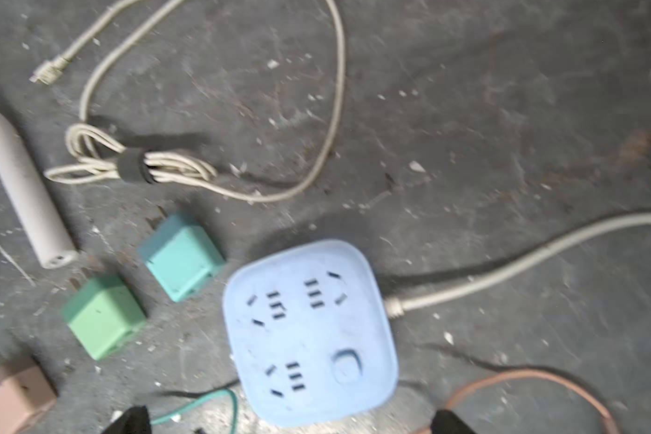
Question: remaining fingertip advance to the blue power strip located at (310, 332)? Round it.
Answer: 3 in

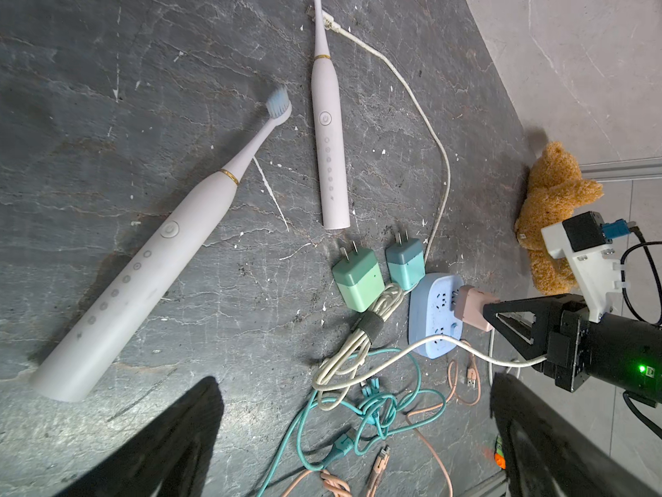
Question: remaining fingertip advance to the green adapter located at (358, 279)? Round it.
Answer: 6 in

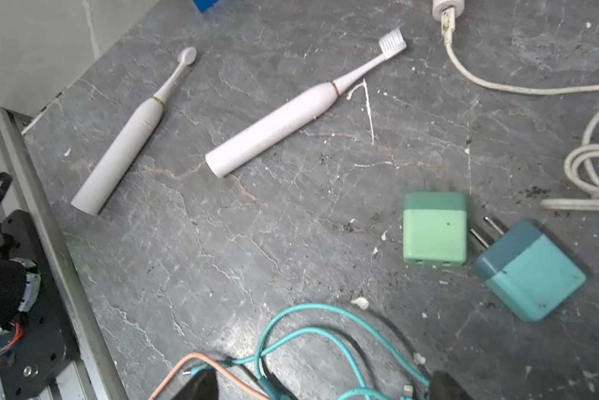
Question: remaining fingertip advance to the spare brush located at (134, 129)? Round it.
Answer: 10 in

